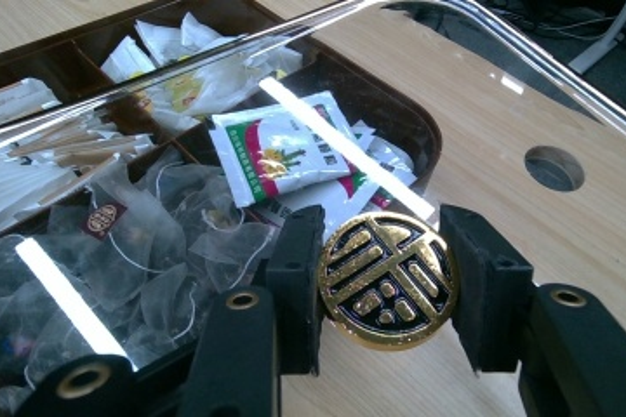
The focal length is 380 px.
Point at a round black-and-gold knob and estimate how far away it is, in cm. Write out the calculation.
Pixel: (386, 277)
Endpoints: (338, 230), (437, 329)
Apparent span = √((437 − 338)² + (329 − 230)²) = 140 px
Actual span ≈ 3.2 cm
Distance = focal length × actual span / apparent span = 380 × 3.2 / 140 = 8.7 cm
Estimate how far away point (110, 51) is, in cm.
28.2
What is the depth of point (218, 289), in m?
0.181
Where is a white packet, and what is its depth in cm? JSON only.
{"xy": [277, 158], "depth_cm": 21.6}
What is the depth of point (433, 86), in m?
0.361
